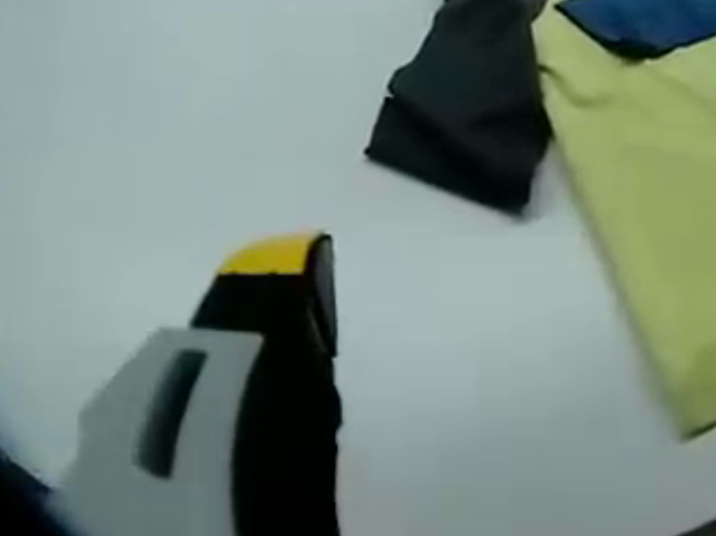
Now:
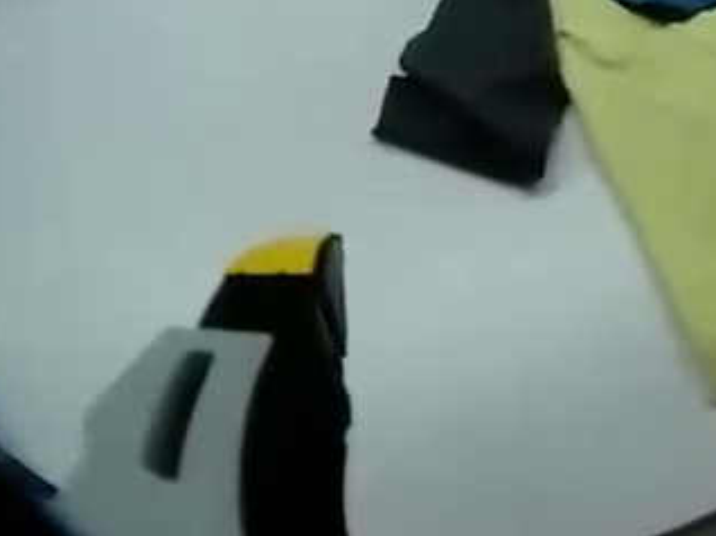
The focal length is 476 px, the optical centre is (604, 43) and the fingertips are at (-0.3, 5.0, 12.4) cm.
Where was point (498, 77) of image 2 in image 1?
[482, 110]
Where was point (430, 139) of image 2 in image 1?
[421, 161]
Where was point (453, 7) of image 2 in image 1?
[439, 39]
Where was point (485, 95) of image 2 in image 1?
[469, 129]
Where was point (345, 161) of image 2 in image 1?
[337, 177]
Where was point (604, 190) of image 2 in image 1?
[582, 225]
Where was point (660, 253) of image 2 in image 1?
[634, 290]
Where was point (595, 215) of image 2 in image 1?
[573, 248]
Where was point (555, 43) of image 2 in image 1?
[538, 76]
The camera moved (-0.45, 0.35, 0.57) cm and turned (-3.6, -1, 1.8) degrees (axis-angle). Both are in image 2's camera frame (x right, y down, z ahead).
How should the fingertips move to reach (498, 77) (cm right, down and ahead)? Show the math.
Same point in image 1: (482, 110)
Lens distortion: small
With the camera's turn undone = (482, 110) rotated by (3.6, 1, -1.8) degrees = (493, 83)
Parallax in y = 83 - 77 = 6 px, too small to triangulate
Estimated depth ≈ 25.8 cm
Right of the camera = (x - centre x) * depth / focal length = (498 - 604) * 25.8 / 476 = -5.7 cm
Down from the camera = (y - centre y) * depth / focal length = (77 - 43) * 25.8 / 476 = 1.8 cm
From the fingertips = (right, down, depth) - fingertips = (-5.7, 1.8, 25.8) - (-0.3, 5.0, 12.4) = (-5.4, -3.2, 13.4) cm
If I closed now, would that point be between the fingertips? no
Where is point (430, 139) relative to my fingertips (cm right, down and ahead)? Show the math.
Same point in image 1: (421, 161)
Lens distortion: too large to triangulate
Estimated depth ≈ 24.3 cm
Right of the camera ≈ -9.5 cm
Down from the camera ≈ 5.2 cm
From the fingertips = (right, down, depth) - fingertips = (-9.5, 5.2, 24.3) - (-0.3, 5.0, 12.4) = (-9.2, 0.2, 11.9) cm
If I closed now, would that point be between the fingertips? no
